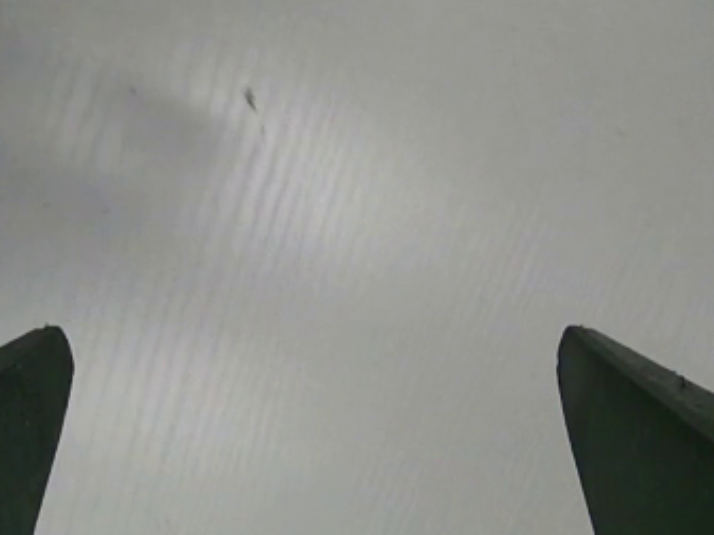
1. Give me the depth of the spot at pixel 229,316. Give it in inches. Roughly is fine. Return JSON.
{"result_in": 10}
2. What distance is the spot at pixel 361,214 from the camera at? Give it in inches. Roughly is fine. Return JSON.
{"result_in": 10}
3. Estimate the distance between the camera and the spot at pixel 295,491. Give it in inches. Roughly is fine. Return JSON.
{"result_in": 11}
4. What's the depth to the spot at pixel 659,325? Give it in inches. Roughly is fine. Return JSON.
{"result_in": 13}
